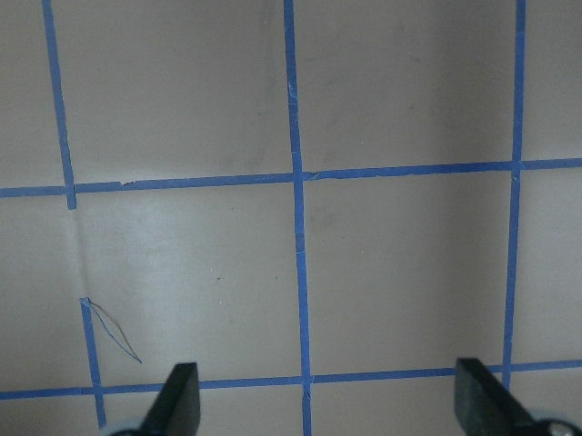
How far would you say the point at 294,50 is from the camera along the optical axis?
43.3 cm

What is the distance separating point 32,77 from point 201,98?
17.4 centimetres

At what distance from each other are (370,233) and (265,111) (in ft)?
0.575

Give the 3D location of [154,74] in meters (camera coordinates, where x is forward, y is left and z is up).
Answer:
(0.435, 0.143, 0.147)

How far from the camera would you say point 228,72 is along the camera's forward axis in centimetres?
43.6

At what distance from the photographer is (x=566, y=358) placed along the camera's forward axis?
0.498 m

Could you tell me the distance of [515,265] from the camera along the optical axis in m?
0.477

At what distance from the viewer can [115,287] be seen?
1.556 ft

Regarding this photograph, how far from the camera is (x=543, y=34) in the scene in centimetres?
43.4

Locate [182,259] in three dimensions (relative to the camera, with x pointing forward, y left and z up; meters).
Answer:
(0.470, 0.123, -0.046)

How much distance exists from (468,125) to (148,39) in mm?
344

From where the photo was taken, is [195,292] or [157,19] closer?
[157,19]

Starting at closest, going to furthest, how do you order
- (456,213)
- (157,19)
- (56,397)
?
(157,19)
(456,213)
(56,397)

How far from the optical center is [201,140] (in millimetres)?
447

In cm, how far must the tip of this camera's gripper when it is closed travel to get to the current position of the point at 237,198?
31.7

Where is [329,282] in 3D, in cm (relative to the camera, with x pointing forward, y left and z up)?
(47.7, -4.1, -7.2)

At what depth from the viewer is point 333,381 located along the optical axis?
499mm

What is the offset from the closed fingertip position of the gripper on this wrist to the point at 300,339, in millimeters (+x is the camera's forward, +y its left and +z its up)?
(329, 3, -83)

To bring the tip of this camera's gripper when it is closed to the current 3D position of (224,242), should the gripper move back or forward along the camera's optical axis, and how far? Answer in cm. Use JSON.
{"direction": "forward", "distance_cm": 30.7}

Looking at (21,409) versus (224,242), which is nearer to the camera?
(224,242)

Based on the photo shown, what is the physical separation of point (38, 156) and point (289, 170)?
0.874ft

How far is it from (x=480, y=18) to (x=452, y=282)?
28.1 centimetres

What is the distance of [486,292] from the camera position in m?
0.482

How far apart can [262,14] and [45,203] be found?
304mm

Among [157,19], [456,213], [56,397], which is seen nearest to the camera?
[157,19]

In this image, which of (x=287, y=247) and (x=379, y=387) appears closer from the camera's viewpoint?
(x=287, y=247)

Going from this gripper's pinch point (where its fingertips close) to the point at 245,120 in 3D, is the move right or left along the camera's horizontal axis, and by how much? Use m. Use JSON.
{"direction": "left", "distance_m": 0.062}
